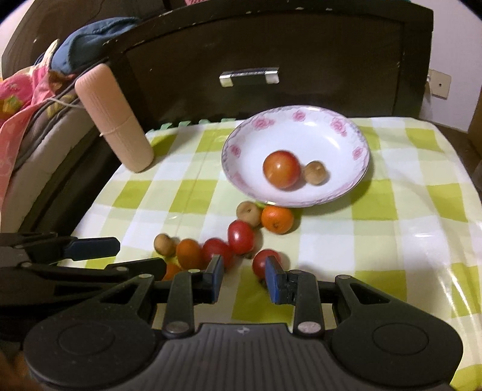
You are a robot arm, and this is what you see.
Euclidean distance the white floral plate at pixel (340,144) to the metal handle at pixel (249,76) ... 0.166m
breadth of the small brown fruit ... 0.028m
